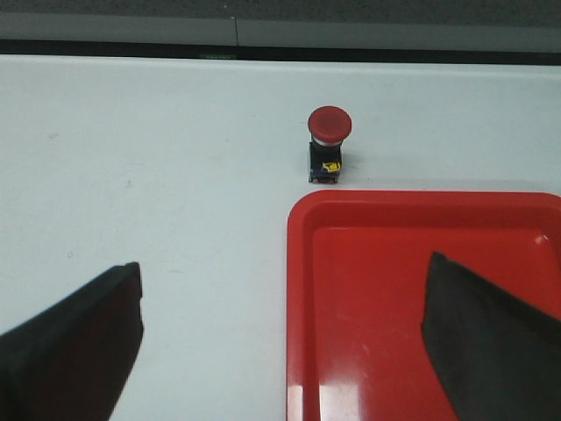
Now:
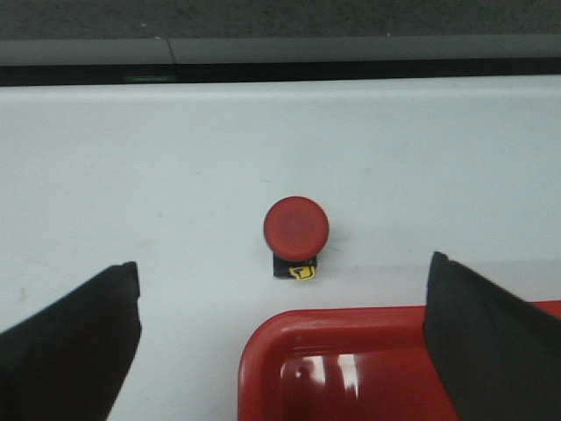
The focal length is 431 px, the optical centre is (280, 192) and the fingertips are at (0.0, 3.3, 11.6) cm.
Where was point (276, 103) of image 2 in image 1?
[310, 74]
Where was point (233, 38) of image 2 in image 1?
[284, 20]
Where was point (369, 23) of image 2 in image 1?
[378, 10]
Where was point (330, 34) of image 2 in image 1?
[351, 20]
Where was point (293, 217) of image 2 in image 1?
[328, 116]
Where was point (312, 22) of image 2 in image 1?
[339, 8]
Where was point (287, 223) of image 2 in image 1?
[324, 119]
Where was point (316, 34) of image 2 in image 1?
[341, 19]
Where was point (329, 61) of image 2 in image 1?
[348, 45]
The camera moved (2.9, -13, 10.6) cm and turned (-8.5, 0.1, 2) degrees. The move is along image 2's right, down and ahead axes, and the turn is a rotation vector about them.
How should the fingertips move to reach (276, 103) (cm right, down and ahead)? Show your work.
Match in image 1: (310, 74)
Lens distortion: small
Corrected for the turn = (310, 74) rotated by (8.5, -0.1, -2) degrees = (305, 1)
Shift in y = 1 - 103 = -102 px
Pixels from centre = 1 - 192 = -191 px
Depth = (focal length · move down - pixels from centre · move ahead) / shift = (431 · (-13) - (-191) · 10.6) / (-102) = (-5603 - (-2024.6)) / (-102) = -3578.4 / (-102) = 35.1 cm
Right of the camera = (x - centre x) · depth / focal length = (276 - 280) · 35.1 / 431 = -0.3 cm
Down from the camera = (y - centre y) · depth / focal length = (103 - 192) · 35.1 / 431 = -7.2 cm
Offset = (right, down, depth) - fingertips = (-0.3, -7.2, 35.1) - (0.0, 3.3, 11.6) = (-0.3, -10.5, 23.5) cm
Would closing now pinch that exact spot? no
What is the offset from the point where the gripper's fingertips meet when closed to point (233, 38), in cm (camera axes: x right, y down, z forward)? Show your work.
Match in image 1: (284, 20)
Lens distortion: small
Corrected for the turn = (284, 20) rotated by (8.5, -0.1, -2) degrees = (276, -59)
Shift in y = -59 - 38 = -97 px
Pixels from centre = -59 - 192 = -251 px
Depth = (focal length · move down - pixels from centre · move ahead) / shift = (431 · (-13) - (-251) · 10.6) / (-97) = (-5603 - (-2660.6)) / (-97) = -2942.4 / (-97) = 30.3 cm
Right of the camera = (x - centre x) · depth / focal length = (233 - 280) · 30.3 / 431 = -3.3 cm
Down from the camera = (y - centre y) · depth / focal length = (38 - 192) · 30.3 / 431 = -10.8 cm
Offset = (right, down, depth) - fingertips = (-3.3, -10.8, 30.3) - (0.0, 3.3, 11.6) = (-3.3, -14.1, 18.7) cm
Would closing now pinch that exact spot? no
